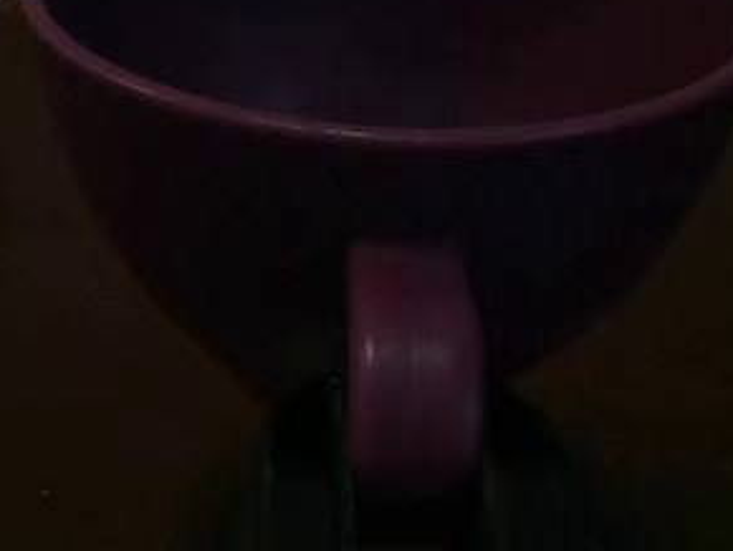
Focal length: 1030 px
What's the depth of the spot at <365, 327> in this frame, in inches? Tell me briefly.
Estimated at 3.6 in.
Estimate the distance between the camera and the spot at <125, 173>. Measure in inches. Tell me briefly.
It's about 4.3 in away.
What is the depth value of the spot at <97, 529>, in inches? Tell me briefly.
7.6 in from the camera.
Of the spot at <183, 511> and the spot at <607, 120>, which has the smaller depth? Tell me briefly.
The spot at <607, 120> is the nearer one.
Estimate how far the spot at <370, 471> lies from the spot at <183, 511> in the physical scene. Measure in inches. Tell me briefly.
4.7 in
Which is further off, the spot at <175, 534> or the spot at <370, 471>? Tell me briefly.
The spot at <175, 534> is further away.
